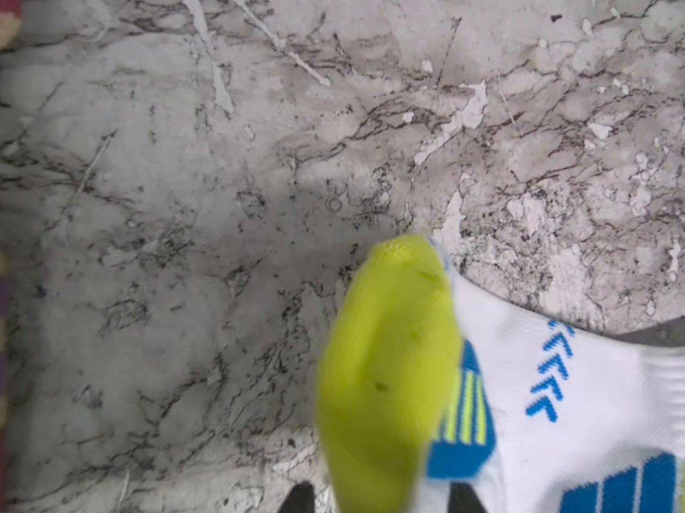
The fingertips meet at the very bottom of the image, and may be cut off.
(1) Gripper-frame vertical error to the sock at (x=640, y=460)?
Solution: Down: 70 mm
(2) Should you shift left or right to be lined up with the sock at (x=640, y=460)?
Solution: Right
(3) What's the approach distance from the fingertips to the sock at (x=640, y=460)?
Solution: 69 mm
